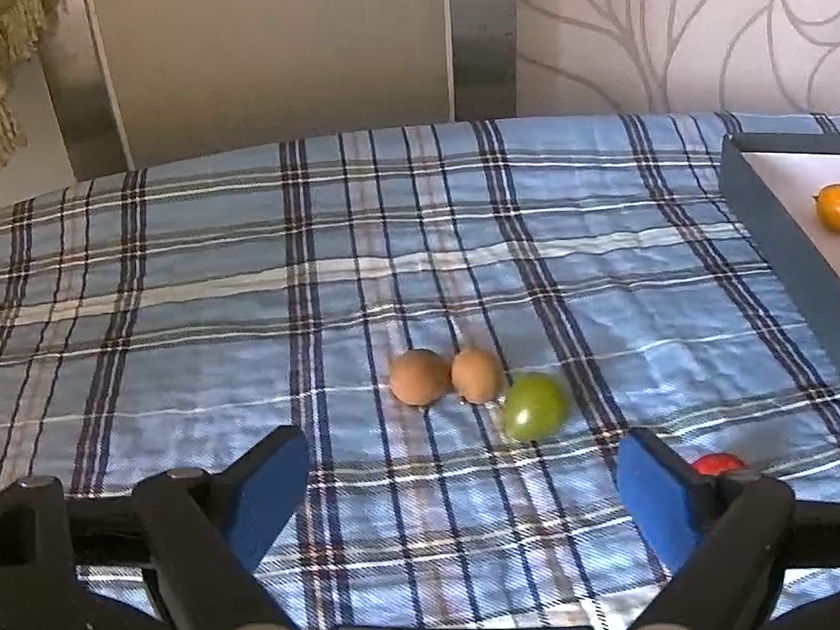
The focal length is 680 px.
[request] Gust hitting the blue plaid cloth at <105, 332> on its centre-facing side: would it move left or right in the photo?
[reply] left
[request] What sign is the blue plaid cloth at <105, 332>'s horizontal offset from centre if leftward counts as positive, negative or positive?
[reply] positive
